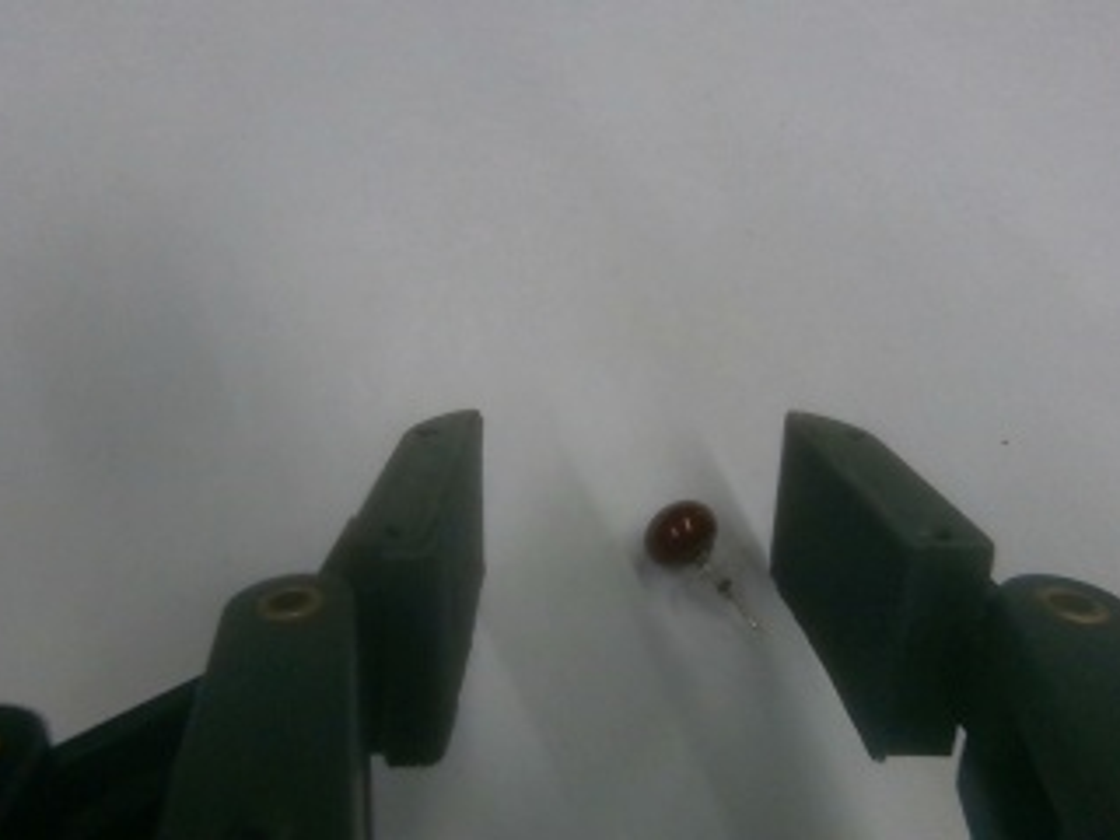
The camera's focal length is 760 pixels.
| breadth of the small dark red bead at pixel 684,526 | 0.011 m. |
| the small dark red bead at pixel 684,526 camera range | 0.114 m. |
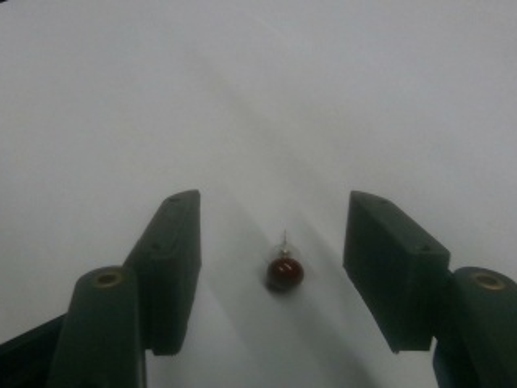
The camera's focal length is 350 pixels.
| the small dark red bead at pixel 283,272 camera range | 0.111 m. |
